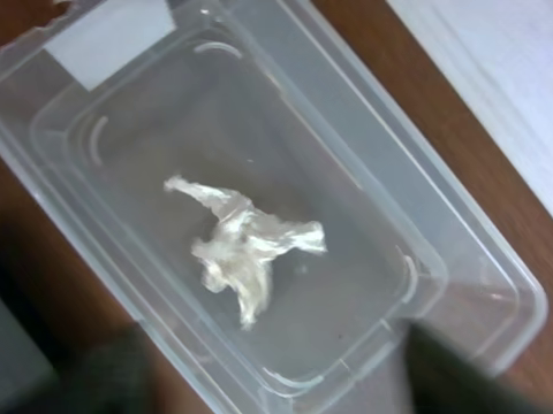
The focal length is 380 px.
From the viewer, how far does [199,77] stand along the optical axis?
0.314m

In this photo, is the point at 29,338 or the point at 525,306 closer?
the point at 29,338

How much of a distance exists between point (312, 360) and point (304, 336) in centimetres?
2.1

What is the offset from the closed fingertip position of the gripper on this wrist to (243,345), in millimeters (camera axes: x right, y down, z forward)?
(-25, 76, 201)

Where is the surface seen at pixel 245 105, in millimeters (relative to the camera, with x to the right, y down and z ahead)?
(-26, -86, 315)

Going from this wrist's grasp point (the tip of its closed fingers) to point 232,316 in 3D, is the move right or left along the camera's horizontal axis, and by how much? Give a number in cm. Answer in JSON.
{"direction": "left", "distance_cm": 3.4}

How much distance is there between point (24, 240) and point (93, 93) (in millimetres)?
129

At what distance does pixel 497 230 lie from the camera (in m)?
0.330

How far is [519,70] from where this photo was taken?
300 millimetres

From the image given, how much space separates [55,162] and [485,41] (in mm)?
361

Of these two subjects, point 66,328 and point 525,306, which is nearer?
point 66,328

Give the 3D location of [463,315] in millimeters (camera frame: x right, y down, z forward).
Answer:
(162, 94, 322)

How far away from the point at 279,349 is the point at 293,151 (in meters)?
0.162

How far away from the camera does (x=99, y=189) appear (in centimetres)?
29.7

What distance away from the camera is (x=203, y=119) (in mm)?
311

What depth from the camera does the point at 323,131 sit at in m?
0.319

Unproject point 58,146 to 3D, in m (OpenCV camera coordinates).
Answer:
(-0.175, -0.048, 0.297)

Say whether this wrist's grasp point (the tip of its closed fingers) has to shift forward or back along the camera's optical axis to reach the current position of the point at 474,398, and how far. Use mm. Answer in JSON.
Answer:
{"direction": "back", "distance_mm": 36}

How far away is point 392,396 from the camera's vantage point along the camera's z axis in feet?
1.016

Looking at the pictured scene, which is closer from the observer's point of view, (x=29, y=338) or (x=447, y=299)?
(x=29, y=338)

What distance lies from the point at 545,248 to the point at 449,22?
0.217 metres

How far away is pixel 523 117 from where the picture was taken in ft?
0.980

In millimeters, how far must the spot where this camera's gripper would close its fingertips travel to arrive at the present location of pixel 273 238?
190

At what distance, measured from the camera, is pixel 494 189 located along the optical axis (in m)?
0.333

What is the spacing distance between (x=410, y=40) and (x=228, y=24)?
163 millimetres
